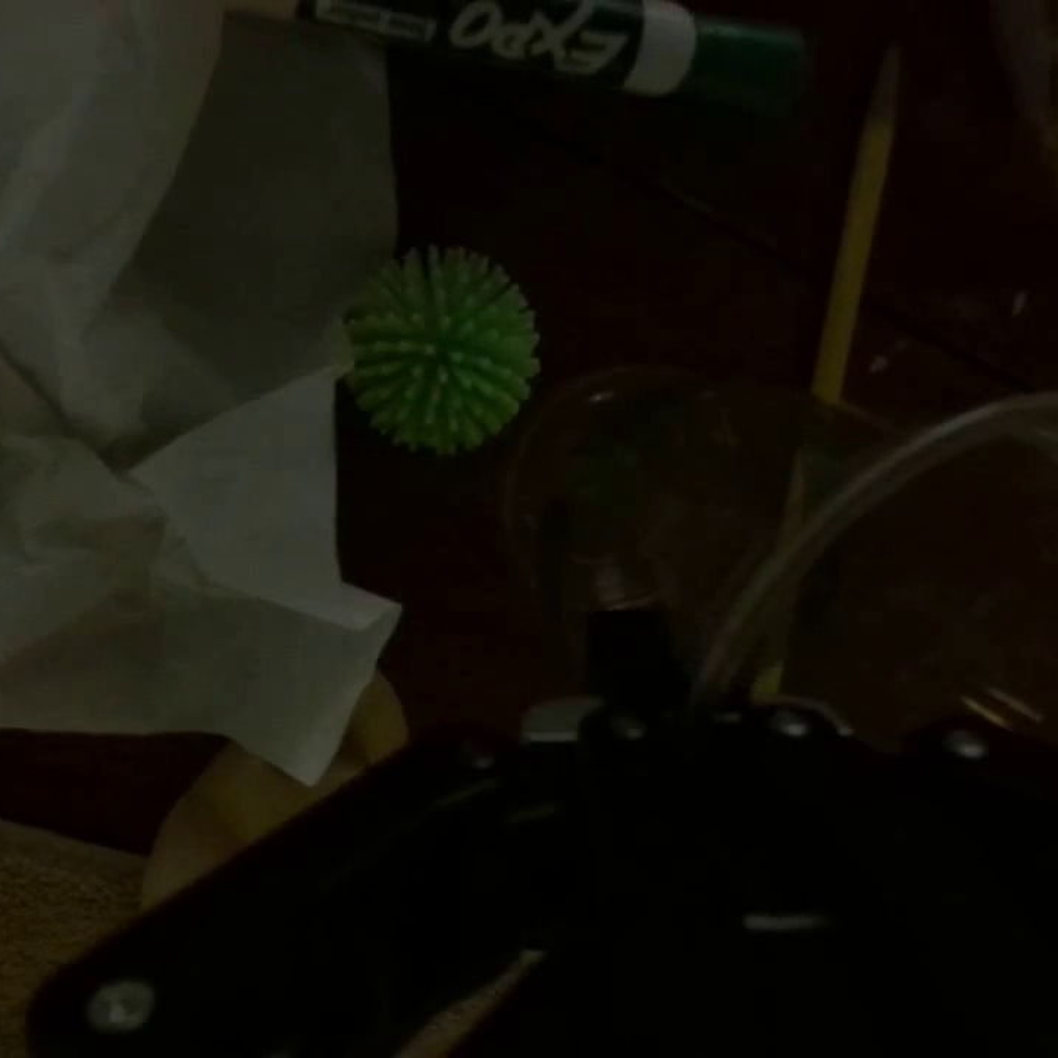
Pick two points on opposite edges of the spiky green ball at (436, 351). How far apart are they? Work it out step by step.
Real size ~ 3.5 cm
Edge pixels: (350, 351), (537, 351)
Size in the image = 537 - 350 = 187 px
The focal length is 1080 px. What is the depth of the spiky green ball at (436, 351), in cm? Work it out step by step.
Depth = focal length * real size / size in the image = 1080 * 3.5 / 187 = 20.2 cm
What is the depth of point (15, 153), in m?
0.163
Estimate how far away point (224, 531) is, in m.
0.199
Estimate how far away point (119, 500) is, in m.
0.200
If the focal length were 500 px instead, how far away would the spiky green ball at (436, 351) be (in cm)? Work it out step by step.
Depth = focal length * real size / size in the image = 500 * 3.5 / 187 = 9.4 cm
